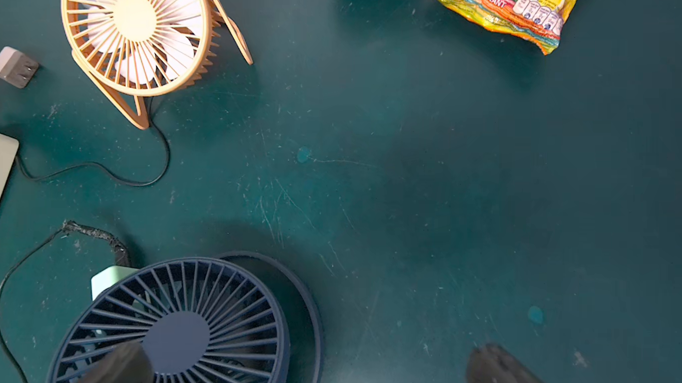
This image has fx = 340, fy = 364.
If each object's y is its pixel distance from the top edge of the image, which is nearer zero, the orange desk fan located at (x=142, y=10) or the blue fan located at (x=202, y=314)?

the orange desk fan

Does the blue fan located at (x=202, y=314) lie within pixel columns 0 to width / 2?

yes

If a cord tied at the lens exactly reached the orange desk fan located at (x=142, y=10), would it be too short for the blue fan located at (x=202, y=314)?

no

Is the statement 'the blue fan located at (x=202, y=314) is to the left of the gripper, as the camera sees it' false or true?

true

